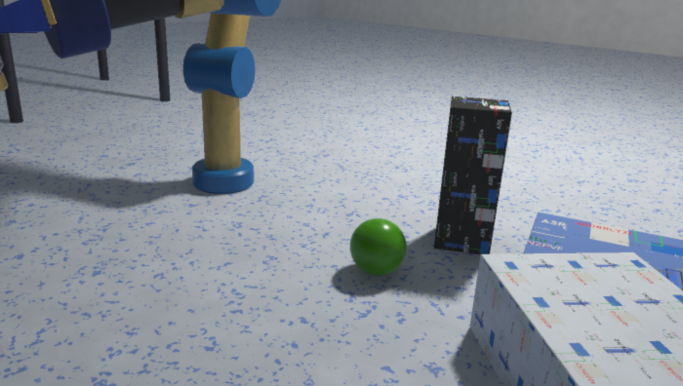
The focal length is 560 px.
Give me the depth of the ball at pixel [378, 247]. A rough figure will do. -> 66 cm
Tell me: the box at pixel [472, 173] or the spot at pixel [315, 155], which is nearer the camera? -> the box at pixel [472, 173]
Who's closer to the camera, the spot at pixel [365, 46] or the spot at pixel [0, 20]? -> the spot at pixel [0, 20]
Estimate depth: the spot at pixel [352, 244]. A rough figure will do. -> 68 cm
